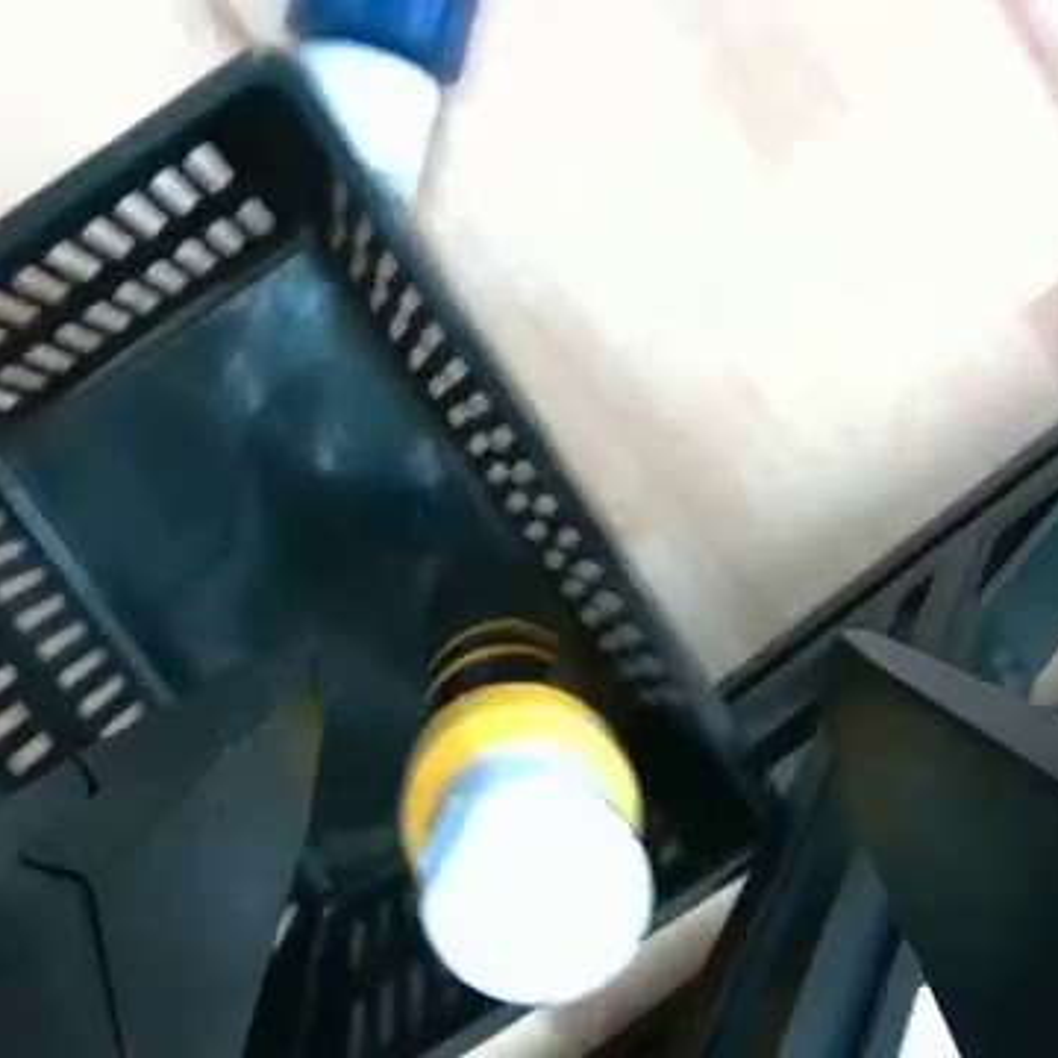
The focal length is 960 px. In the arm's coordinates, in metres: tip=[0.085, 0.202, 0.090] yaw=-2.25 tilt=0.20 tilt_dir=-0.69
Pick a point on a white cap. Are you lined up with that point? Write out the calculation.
White cap: at (512, 818)
Spot straight below the gripper: (565, 566)
Gap right in the picture ≈ -0.010 m
Gap up in the picture ≈ -0.017 m
Picture right, in the arm's axes = (cos(yaw), sin(yaw)) = (cos(-2.25), sin(-2.25)) = (-0.628, -0.778)
Picture up, in the arm's axes = (-sin(yaw), cos(yaw)) = (0.778, -0.628)
Move = gap right × picture right + gap up × picture up = -0.010 × (-0.628, -0.778) + (-0.017) × (0.778, -0.628) = (-0.007, 0.018) m
New position = tip + move = (0.085, 0.202) + (-0.007, 0.018) = (0.078, 0.220) m
Length of the move = √((-0.007)² + 0.018²) = 0.019 m
Lined up (within 0.02 m)? 0.019 < 0.02, so yes
